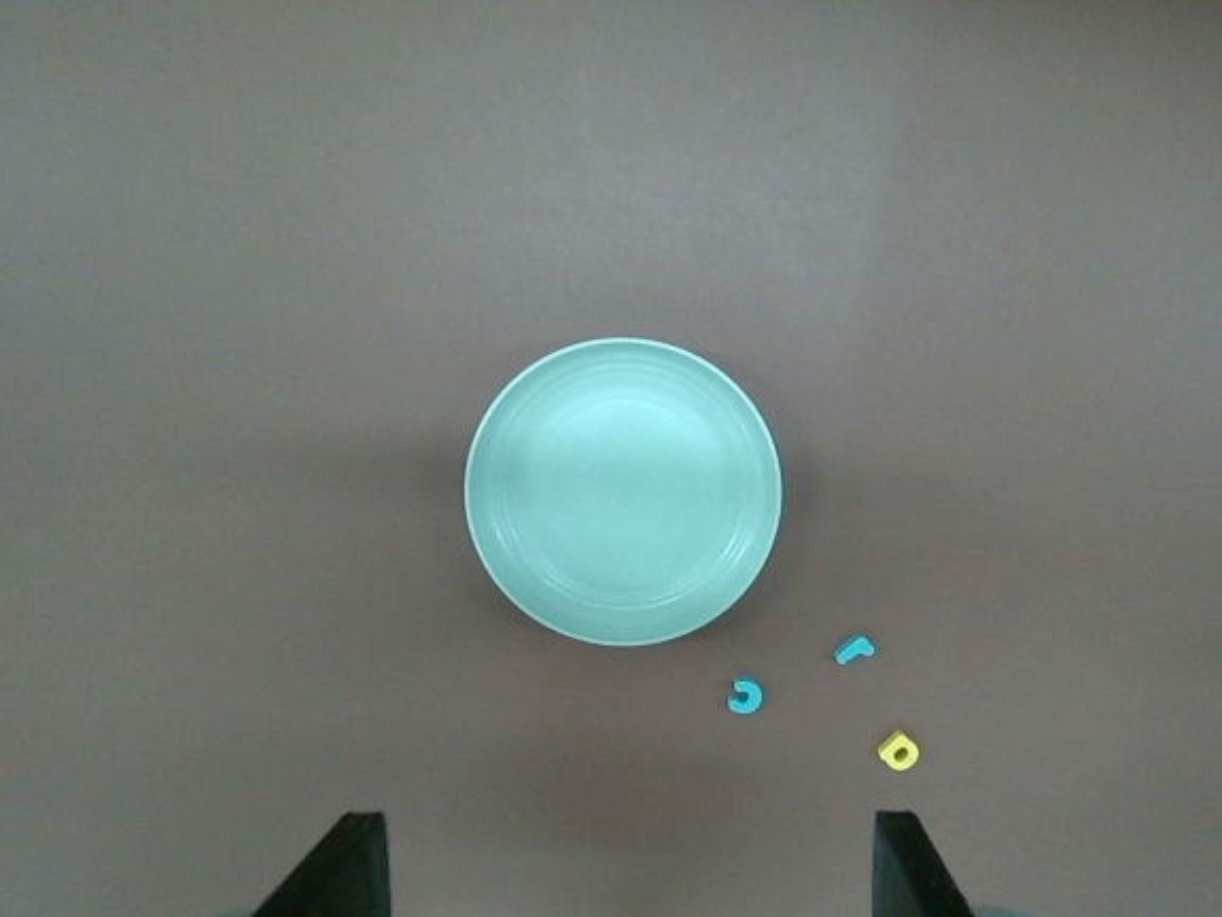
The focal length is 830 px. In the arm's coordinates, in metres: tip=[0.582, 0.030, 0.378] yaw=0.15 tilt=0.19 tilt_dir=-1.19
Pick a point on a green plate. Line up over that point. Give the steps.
Green plate: pixel (624, 478)
Where the gripper would land: (643, 458)
Offset right in the image ≈ -0.012 m
Offset up in the image ≈ -0.013 m
Image right, in the arm's axes = (cos(yaw), sin(yaw)) = (cos(0.15), sin(0.15)) = (0.989, 0.149)
Image up, in the arm's axes = (-sin(yaw), cos(yaw)) = (-0.149, 0.989)
Move = offset right × image right + offset up × image up = -0.012 × (0.989, 0.149) + (-0.013) × (-0.149, 0.989) = (-0.010, -0.015) m
Goal = tip + move = (0.582, 0.030) + (-0.010, -0.015) = (0.572, 0.015) m
Distance to move = √((-0.010)² + (-0.015)²) = 0.018 m
Lined up before moving (within 0.02 m)? 0.018 < 0.02, so yes
